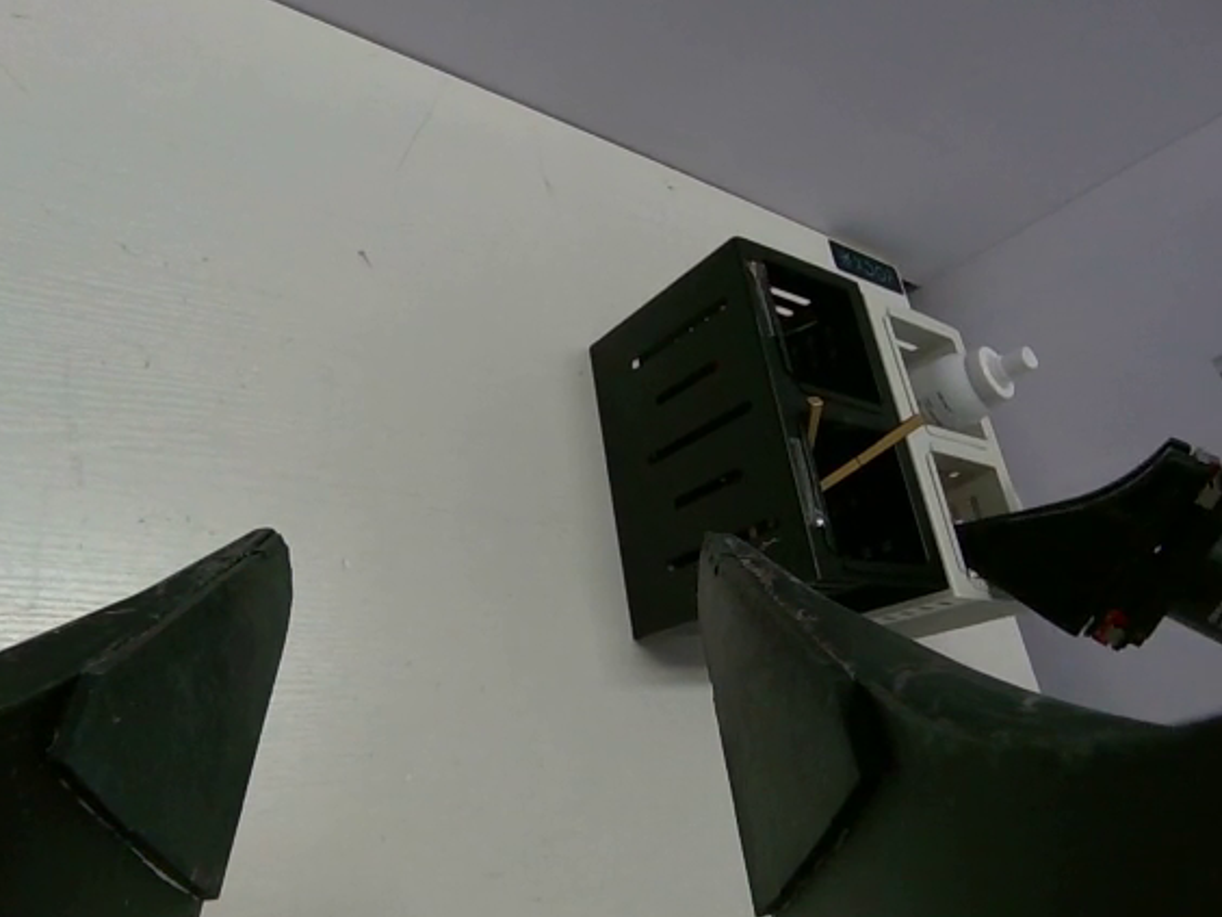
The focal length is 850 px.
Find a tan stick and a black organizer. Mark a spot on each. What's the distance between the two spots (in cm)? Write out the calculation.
Tan stick: at (915, 423), depth ≈ 45.4 cm
Black organizer: at (707, 376), depth ≈ 45.7 cm
Difference across the image ≈ 11.4 cm
Depth difference = 45.7 - 45.4 = 0.3 cm
Distance = √(difference across the image² + depth difference²) = √(11.4² + 0.3²) = 11.4 cm
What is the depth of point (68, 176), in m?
0.39
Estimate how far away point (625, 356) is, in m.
0.52
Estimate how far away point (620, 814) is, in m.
0.43
